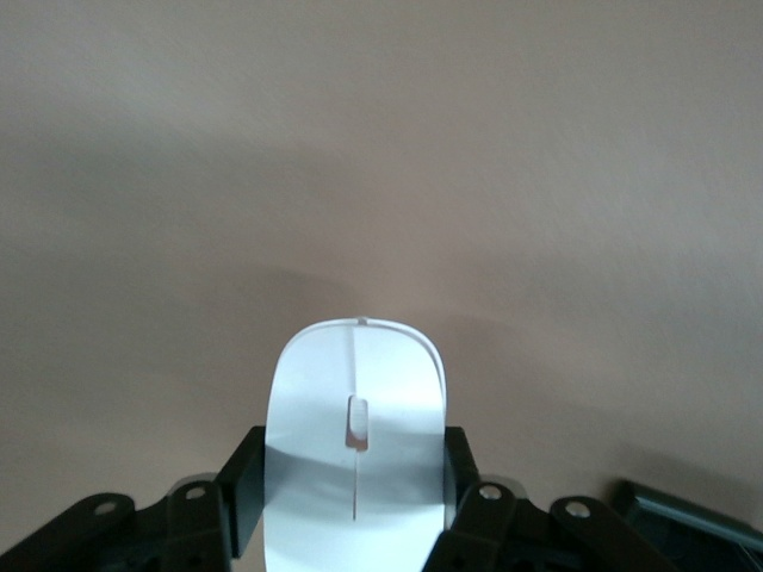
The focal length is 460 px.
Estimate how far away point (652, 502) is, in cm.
21.8
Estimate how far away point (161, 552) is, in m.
0.103
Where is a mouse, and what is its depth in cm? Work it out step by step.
Position in the image: (355, 405)
Endpoints: (266, 444), (443, 446)
Apparent size = sqrt((443 - 266)^2 + (446 - 444)^2) = 177 px
Actual size: about 5.3 cm
Distance from the camera = focal length * actual size / apparent size = 460 * 5.3 / 177 = 13.8 cm
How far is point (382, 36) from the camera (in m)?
0.192
